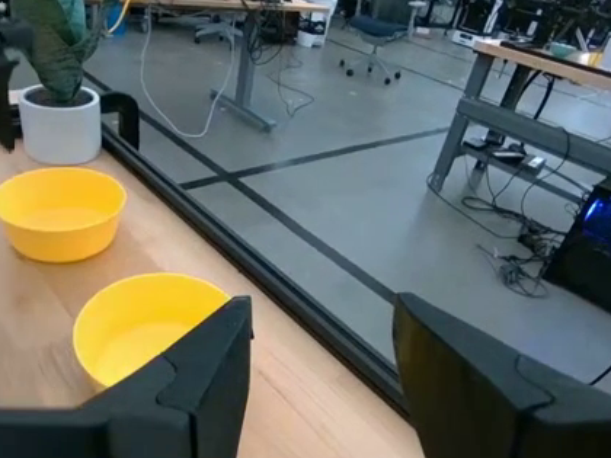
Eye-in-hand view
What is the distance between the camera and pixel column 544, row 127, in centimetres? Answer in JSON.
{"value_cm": 245.1}
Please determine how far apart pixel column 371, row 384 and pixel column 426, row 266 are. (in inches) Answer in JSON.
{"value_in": 75.0}
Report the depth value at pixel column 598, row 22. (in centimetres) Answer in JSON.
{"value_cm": 257.0}
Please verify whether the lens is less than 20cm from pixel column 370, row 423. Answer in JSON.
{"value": false}
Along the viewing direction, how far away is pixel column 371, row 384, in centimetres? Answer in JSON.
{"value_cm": 38.1}
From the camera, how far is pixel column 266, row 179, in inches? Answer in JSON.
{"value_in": 104.6}
